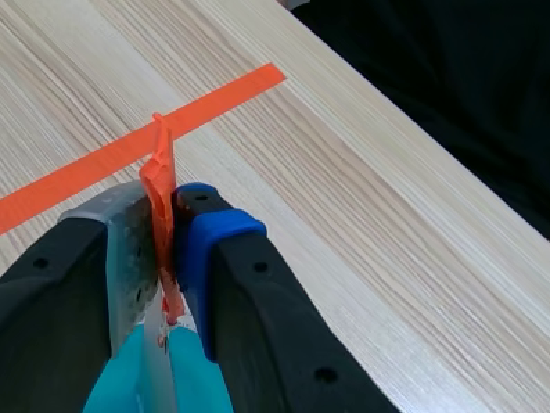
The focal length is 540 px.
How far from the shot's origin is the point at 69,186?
0.314m

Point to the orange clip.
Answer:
[161,173]

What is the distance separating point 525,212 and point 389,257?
1.153 feet

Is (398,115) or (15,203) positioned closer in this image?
(15,203)

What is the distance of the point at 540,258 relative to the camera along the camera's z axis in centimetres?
41.3

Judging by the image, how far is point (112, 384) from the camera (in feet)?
0.787

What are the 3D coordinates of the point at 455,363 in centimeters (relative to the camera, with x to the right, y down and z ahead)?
(10.8, 9.5, 34.1)

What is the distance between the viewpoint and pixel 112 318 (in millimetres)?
106

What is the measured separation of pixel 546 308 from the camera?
0.389m

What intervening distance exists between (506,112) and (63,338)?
0.592 metres

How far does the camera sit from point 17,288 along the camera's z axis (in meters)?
0.076

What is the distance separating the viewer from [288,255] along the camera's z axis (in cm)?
34.2

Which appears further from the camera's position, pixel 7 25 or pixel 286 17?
pixel 286 17

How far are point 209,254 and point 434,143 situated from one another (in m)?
0.373

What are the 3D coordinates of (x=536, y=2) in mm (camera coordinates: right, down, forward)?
(253, -199, 543)

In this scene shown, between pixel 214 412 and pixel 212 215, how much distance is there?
0.566ft

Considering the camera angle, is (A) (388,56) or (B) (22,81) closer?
(B) (22,81)

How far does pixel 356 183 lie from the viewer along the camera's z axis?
1.286 ft
